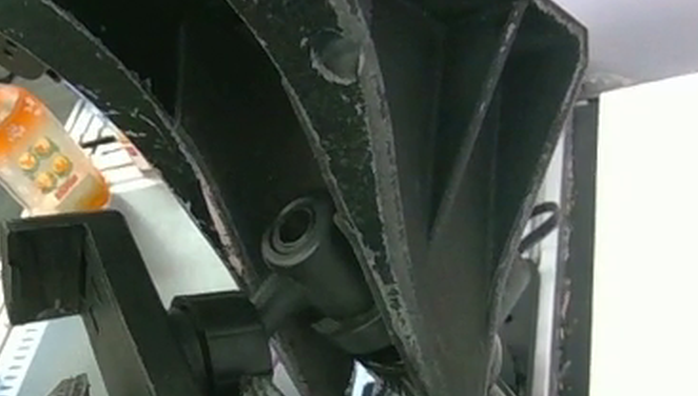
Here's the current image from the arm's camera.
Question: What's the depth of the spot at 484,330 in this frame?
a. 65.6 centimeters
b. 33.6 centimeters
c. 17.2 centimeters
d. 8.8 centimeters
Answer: c

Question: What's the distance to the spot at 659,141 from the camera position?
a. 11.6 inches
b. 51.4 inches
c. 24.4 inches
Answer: c

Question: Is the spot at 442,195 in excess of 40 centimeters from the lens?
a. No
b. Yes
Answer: a

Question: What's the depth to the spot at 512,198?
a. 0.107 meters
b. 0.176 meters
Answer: b

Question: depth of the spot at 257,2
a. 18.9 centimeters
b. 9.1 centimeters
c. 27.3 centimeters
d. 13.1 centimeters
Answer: d

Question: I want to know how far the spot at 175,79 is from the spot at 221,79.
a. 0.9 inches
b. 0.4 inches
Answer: b

